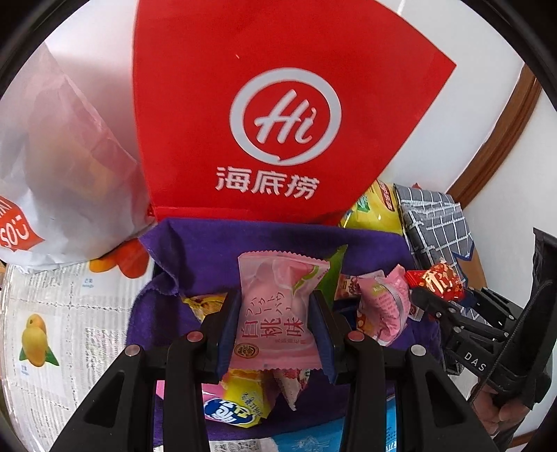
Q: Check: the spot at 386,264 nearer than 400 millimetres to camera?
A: Yes
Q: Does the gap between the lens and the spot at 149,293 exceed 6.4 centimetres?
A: Yes
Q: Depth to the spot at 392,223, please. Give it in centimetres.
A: 30.4 centimetres
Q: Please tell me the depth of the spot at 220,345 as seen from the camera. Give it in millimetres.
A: 71 millimetres
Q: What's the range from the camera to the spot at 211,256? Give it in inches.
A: 8.8 inches
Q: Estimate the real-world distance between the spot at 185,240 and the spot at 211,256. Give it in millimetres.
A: 34 millimetres
